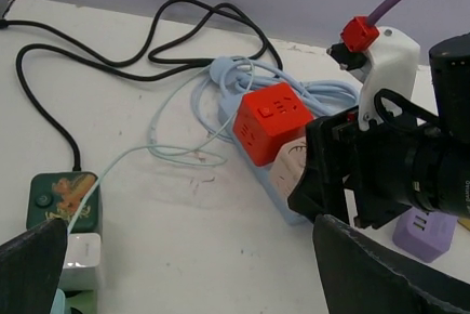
Input: If you sort the purple power strip at pixel column 421, row 234 and the red cube socket at pixel column 273, row 117 by negative x ascending, which is at index 0, the purple power strip at pixel column 421, row 234 or the red cube socket at pixel column 273, row 117?
Output: The purple power strip.
Input: If the purple power strip at pixel column 421, row 234 had to be moved to sit on the centre marker, should it go left or right?
Output: Left.
